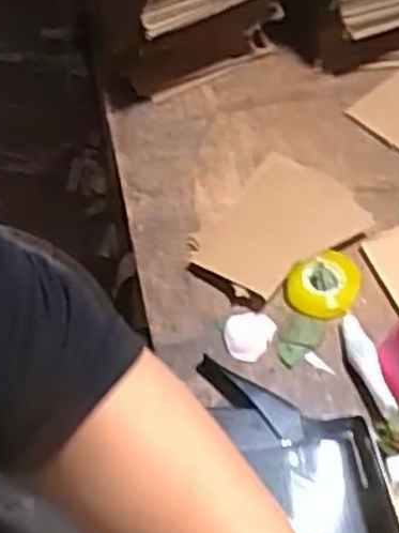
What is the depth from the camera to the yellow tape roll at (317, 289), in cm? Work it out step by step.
Opposite edges: (283, 285), (360, 285)
True size across the line of sight ≈ 6.5 cm
Size in the image = 360 - 283 = 77 px
Focal length ≈ 790 px
Distance from the camera = focal length * true size / size in the image = 790 * 6.5 / 77 = 66.7 cm
